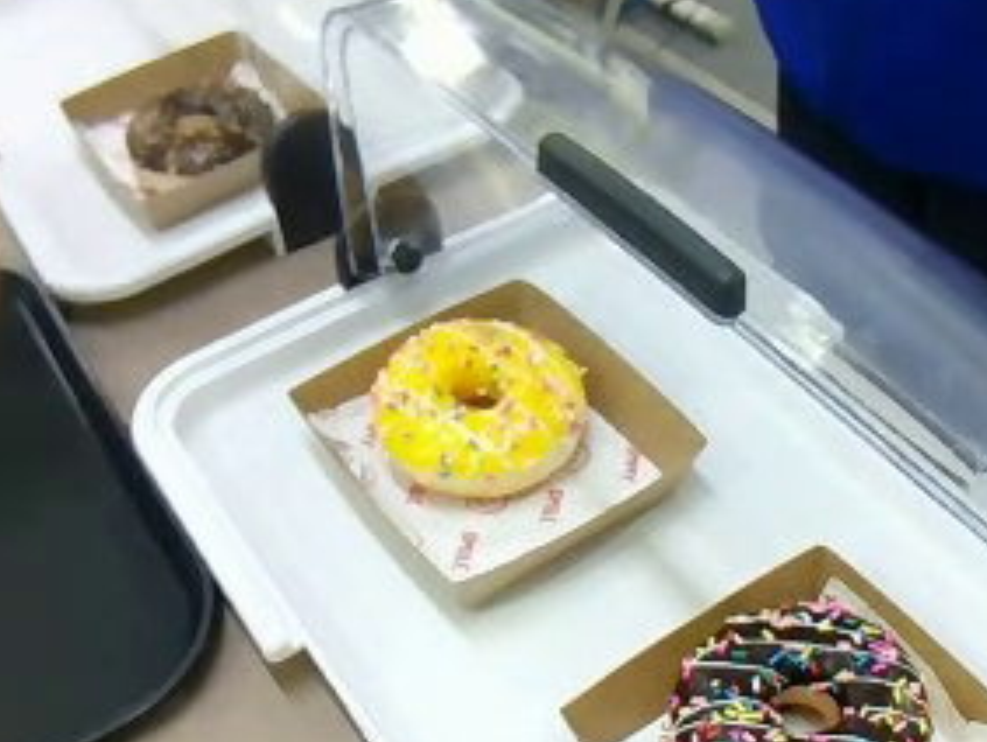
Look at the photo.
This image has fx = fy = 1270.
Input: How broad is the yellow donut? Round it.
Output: About 0.09 metres
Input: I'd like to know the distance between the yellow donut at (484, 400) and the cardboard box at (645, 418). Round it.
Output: About 0.07 metres
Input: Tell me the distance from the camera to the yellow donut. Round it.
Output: About 0.56 metres
